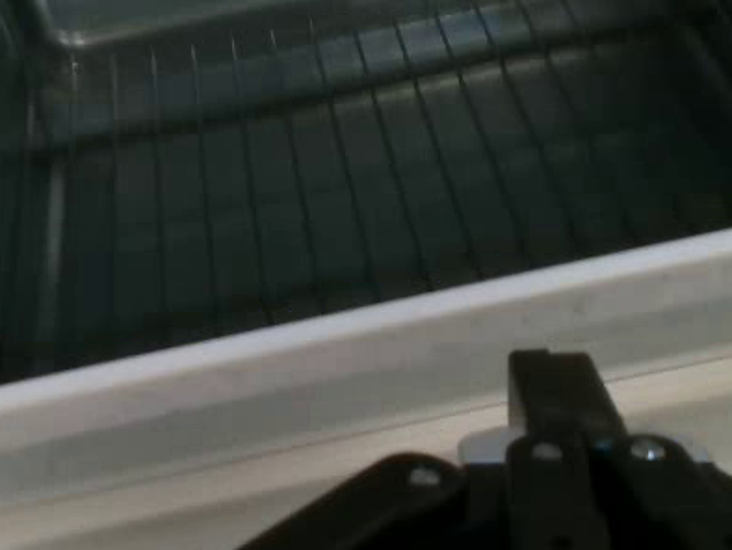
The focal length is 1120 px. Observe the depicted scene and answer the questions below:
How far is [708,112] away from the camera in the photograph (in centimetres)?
54.1

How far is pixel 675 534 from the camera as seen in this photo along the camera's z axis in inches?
4.72

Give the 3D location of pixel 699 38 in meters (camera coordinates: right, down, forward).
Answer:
(0.171, -0.122, 0.577)

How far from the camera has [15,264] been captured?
0.521 m

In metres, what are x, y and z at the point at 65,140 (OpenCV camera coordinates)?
(-0.162, -0.073, 0.605)

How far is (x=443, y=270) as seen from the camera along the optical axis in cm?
49.6

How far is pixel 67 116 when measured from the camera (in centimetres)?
62.2

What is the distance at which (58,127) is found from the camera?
613 millimetres

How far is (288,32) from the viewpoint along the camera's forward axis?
64.2 centimetres

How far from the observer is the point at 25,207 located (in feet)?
1.818

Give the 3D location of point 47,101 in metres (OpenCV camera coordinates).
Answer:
(-0.178, -0.098, 0.625)

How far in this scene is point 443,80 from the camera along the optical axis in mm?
588
